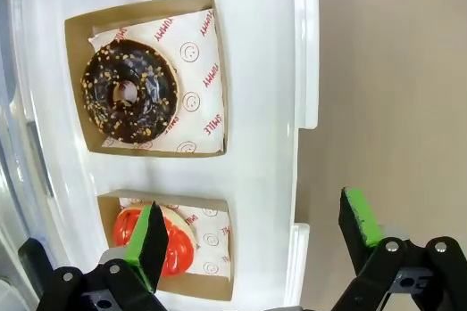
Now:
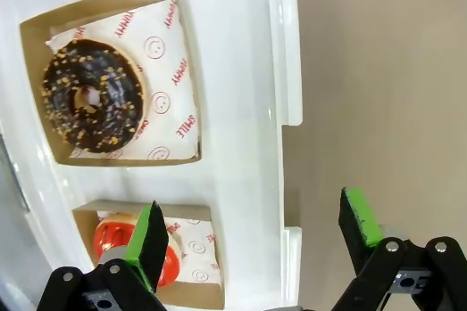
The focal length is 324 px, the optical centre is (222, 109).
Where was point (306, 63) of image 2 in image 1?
[323, 75]
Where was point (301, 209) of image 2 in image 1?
[310, 208]
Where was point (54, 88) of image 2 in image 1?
[95, 81]
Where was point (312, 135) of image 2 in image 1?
[324, 139]
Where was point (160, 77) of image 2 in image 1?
[192, 78]
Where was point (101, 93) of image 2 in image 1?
[139, 88]
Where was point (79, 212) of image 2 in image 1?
[103, 198]
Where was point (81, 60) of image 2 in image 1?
[124, 57]
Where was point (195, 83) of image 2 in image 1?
[225, 86]
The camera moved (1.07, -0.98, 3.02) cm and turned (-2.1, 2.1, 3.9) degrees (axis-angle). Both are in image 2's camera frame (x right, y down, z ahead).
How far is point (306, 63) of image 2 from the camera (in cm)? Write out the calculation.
In image 1: (323, 75)
Lens distortion: small
With the camera's turn undone = (323, 75) rotated by (2.1, -2.1, -3.9) degrees = (308, 57)
Parallax in y = 57 - 63 = -6 px, too small to triangulate
Depth by eye ≈ 24.0 cm
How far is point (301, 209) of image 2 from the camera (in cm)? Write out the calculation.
In image 1: (310, 208)
Lens distortion: too large to triangulate
Depth by eye ≈ 28.4 cm
